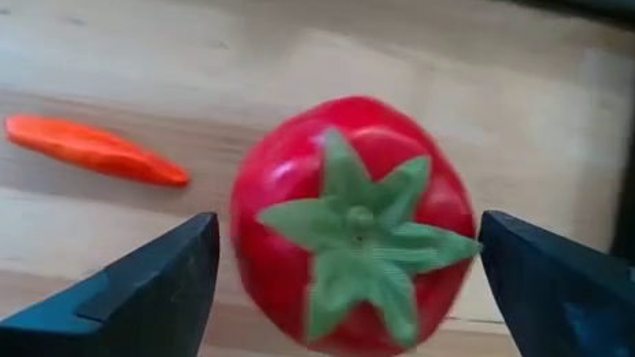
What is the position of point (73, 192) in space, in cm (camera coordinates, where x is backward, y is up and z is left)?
(-15.3, -0.5, 8.4)

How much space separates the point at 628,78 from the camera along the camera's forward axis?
0.173 metres

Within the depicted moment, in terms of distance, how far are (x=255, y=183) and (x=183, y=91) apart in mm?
69

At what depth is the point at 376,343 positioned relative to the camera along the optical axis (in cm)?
9.7

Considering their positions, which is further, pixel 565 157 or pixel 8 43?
pixel 565 157

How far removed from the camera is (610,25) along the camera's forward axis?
6.71 inches

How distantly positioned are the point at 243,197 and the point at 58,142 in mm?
78

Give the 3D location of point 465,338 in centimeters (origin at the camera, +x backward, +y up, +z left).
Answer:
(-17.2, -6.1, -5.7)

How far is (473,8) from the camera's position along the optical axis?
165 mm

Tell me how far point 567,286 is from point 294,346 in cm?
11.1

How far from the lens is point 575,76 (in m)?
0.171

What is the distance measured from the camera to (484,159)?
0.169 meters

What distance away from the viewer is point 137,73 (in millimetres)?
153

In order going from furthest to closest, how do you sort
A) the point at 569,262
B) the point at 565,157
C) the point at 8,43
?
the point at 565,157
the point at 8,43
the point at 569,262

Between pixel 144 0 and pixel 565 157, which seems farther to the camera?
pixel 565 157

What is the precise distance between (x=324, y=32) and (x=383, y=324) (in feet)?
0.349

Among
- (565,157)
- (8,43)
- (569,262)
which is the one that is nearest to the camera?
(569,262)

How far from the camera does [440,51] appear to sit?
0.539ft

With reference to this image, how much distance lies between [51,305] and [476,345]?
15.5cm

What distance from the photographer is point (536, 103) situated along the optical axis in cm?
17.0

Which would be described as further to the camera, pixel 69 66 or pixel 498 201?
pixel 498 201

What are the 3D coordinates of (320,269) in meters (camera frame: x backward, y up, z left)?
(-0.092, -0.019, -0.001)
